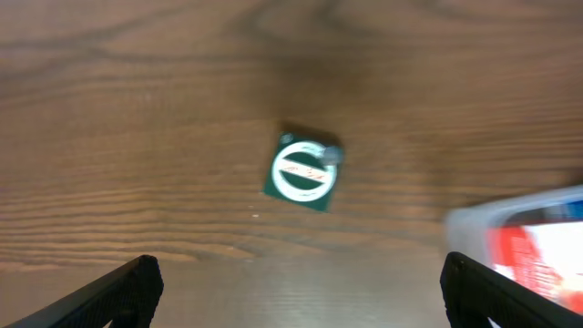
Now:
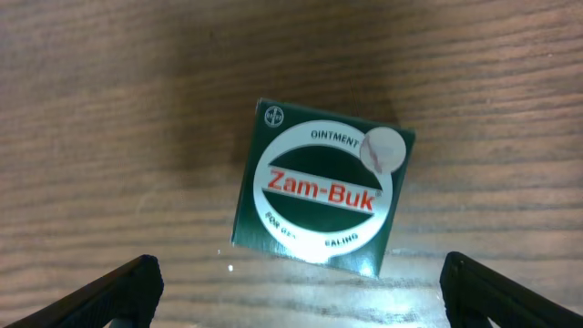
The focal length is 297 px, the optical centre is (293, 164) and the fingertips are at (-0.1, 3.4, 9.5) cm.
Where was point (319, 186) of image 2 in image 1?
[303, 169]
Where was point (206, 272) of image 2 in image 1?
[242, 218]
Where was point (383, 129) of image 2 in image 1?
[332, 147]
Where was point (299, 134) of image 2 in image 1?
[296, 146]
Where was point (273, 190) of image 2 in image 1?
[283, 170]
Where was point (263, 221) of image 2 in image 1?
[277, 183]
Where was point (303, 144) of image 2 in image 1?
[297, 151]
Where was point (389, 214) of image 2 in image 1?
[331, 183]
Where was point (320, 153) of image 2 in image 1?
[304, 155]
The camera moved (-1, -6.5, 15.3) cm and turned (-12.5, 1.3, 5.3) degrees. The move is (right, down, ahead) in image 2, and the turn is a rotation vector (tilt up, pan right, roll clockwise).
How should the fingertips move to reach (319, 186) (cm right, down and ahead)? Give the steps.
In image 1: (303, 169)
Lens distortion: small
Without the rotation = (303, 169) rotated by (12.5, -1.3, -5.3) degrees = (294, 103)
Shift in y = 103 - 186 = -83 px
Pixels from centre = 103 - 164 = -61 px
Depth = (focal length · move down - pixels from centre · move ahead) / shift = (297 · (-6.5) - (-61) · 15.3) / (-83) = (-1930.5 - (-933.3)) / (-83) = -997.2 / (-83) = 12.0 cm
Right of the camera = (x - centre x) · depth / focal length = (319 - 293) · 12.0 / 297 = 1.1 cm
Down from the camera = (y - centre y) · depth / focal length = (186 - 164) · 12.0 / 297 = 0.9 cm
From the fingertips = (right, down, depth) - fingertips = (1.1, 0.9, 12.0) - (-0.1, 3.4, 9.5) = (1.2, -2.5, 2.5) cm
Would closing now pinch that exact spot? no
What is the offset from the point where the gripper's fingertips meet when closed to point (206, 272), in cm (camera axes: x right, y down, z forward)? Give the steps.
In image 1: (242, 218)
Lens distortion: small
Without the rotation = (242, 218) rotated by (12.5, -1.3, -5.3) degrees = (238, 158)
Shift in y = 158 - 272 = -114 px
Pixels from centre = 158 - 164 = -6 px
Depth = (focal length · move down - pixels from centre · move ahead) / shift = (297 · (-6.5) - (-6) · 15.3) / (-114) = (-1930.5 - (-91.8)) / (-114) = -1838.7 / (-114) = 16.1 cm
Right of the camera = (x - centre x) · depth / focal length = (206 - 293) · 16.1 / 297 = -4.7 cm
Down from the camera = (y - centre y) · depth / focal length = (272 - 164) · 16.1 / 297 = 5.9 cm
From the fingertips = (right, down, depth) - fingertips = (-4.7, 5.9, 16.1) - (-0.1, 3.4, 9.5) = (-4.6, 2.5, 6.6) cm
Would closing now pinch that exact spot? no
